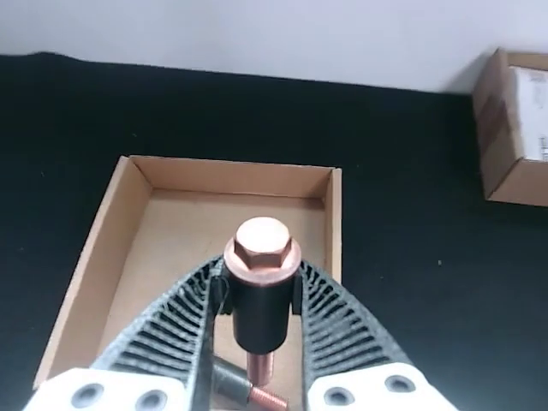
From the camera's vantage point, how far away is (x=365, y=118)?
0.35 m

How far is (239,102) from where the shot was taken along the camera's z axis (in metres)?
0.36

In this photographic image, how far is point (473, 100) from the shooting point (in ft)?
1.13

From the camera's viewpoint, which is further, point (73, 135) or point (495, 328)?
point (73, 135)

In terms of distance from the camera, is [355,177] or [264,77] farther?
[264,77]

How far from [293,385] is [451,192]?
0.613ft

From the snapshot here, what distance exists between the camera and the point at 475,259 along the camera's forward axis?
0.905 ft

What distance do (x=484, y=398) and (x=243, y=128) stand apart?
0.26 m

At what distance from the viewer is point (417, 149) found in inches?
12.83

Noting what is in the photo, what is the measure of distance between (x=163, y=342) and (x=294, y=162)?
0.24 metres

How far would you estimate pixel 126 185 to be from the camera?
268 mm

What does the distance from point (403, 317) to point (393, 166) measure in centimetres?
12.1

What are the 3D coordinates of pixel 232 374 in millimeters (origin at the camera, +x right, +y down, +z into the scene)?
(-22, 100, 224)

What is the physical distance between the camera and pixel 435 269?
273 mm

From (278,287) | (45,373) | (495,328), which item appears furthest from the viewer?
(495,328)

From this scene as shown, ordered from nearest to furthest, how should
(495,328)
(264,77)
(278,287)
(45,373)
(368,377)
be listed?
(368,377) < (278,287) < (45,373) < (495,328) < (264,77)

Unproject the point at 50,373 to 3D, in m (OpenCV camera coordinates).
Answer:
(-0.114, 0.090, 0.202)

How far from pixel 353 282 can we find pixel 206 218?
11.6cm

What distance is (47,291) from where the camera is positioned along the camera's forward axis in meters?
0.27

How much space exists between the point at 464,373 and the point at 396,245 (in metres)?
0.09

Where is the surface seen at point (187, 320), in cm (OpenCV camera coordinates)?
(-2.0, 3.0, 9.7)

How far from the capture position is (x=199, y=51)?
356mm

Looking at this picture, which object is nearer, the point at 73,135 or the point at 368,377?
the point at 368,377
